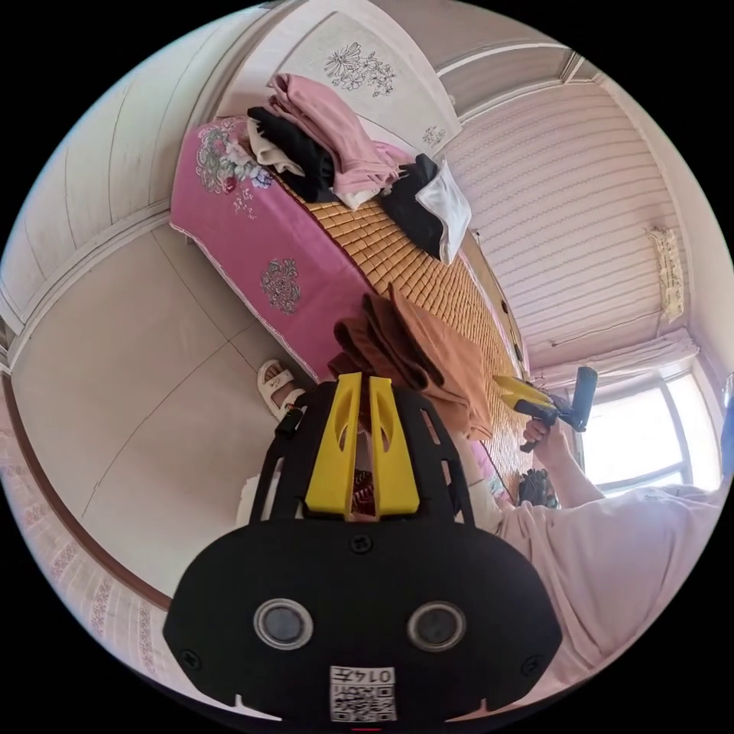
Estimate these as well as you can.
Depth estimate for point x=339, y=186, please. About 11.4 inches.
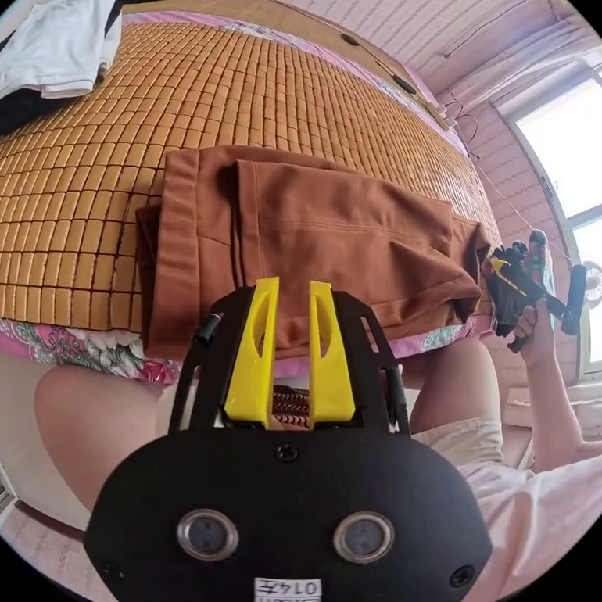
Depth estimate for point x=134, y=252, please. About 7.0 inches.
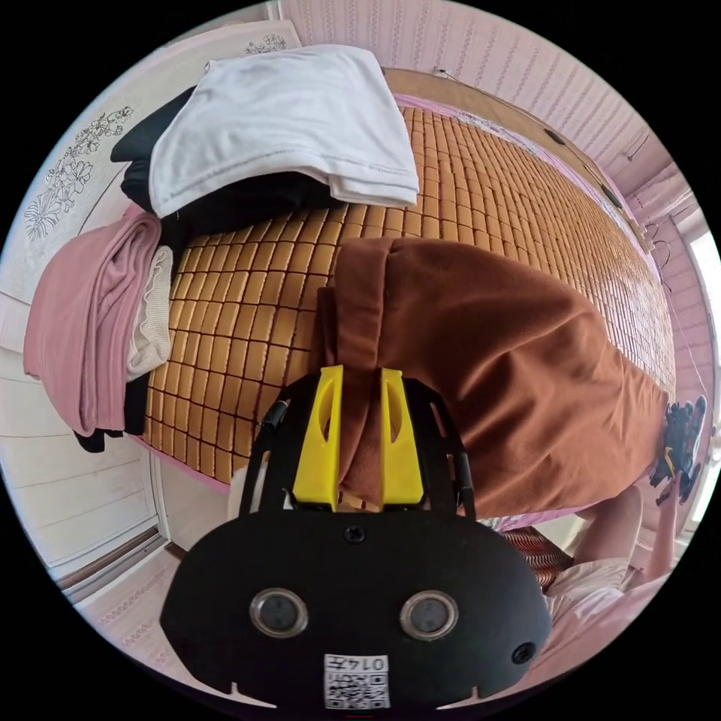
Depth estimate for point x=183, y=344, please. About 7.7 inches.
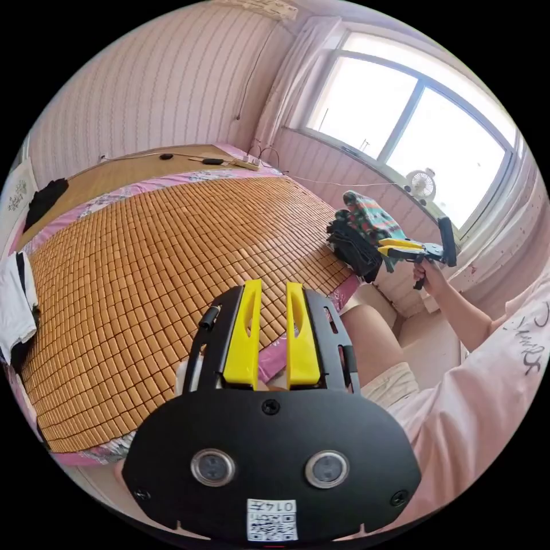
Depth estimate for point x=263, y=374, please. About 11.2 inches.
